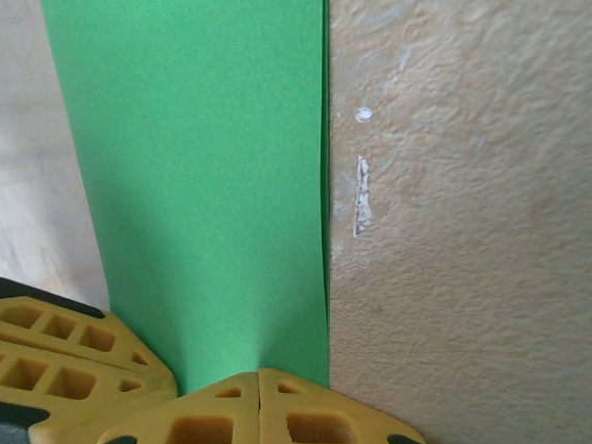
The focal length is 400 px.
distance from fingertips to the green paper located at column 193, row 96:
6.6 centimetres
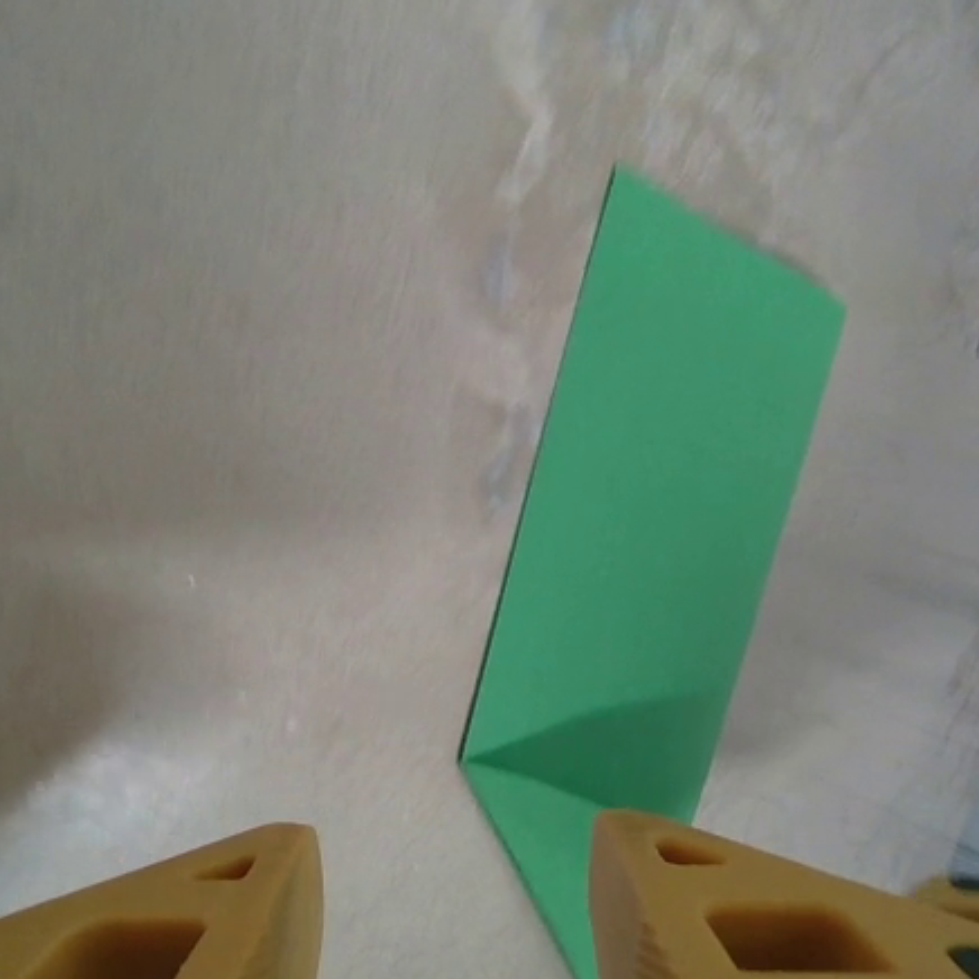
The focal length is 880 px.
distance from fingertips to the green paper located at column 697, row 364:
11.1 centimetres
